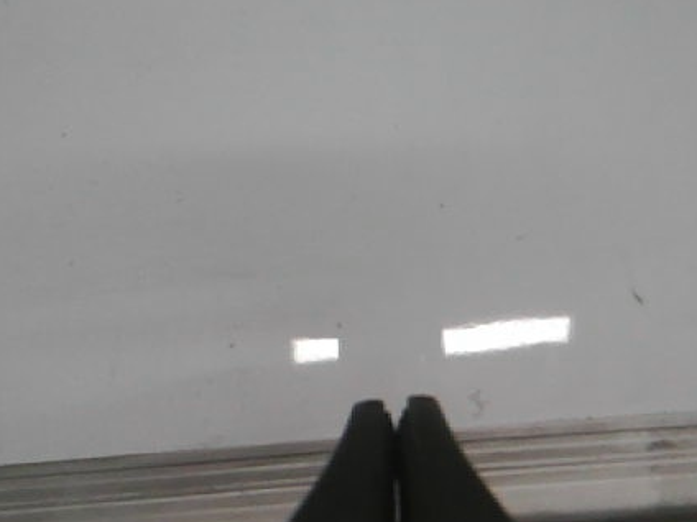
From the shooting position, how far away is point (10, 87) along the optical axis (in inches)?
6.88

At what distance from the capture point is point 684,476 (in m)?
0.164

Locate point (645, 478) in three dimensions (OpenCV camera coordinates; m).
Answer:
(0.061, 0.045, 0.165)

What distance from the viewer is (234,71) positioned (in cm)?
17.3

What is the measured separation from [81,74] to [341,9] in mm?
57

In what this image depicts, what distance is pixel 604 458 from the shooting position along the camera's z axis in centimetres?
16.7

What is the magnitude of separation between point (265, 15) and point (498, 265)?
7.4 centimetres

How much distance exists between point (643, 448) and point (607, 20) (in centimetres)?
9.2

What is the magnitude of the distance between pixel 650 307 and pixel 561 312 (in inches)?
0.75

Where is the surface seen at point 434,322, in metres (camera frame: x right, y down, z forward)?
(0.018, 0.013, 0.171)

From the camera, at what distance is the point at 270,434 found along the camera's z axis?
172mm

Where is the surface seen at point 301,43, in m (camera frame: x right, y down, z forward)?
(-0.010, -0.047, 0.173)

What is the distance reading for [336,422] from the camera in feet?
0.564

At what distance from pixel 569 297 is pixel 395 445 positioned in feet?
0.278

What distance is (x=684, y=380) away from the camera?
169 millimetres

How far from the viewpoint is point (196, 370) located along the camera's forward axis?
173mm

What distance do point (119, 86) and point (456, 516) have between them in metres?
0.127

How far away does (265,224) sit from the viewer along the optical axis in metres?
0.173
